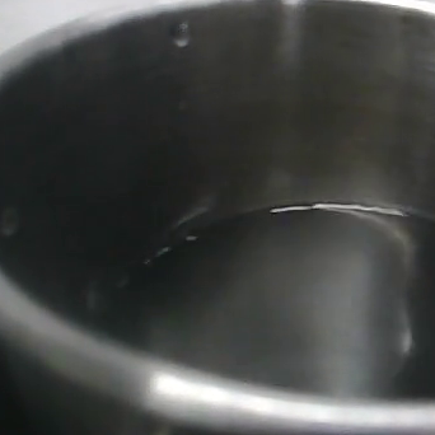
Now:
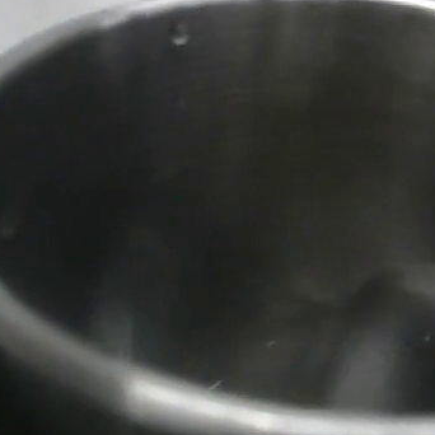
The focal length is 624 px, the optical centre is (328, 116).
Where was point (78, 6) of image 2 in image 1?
out of view
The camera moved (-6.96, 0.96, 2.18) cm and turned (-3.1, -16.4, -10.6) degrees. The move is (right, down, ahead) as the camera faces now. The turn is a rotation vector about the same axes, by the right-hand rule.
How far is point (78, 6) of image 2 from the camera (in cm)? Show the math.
Match in image 1: out of view, so can't triangulate
Depth ≈ 31.3 cm
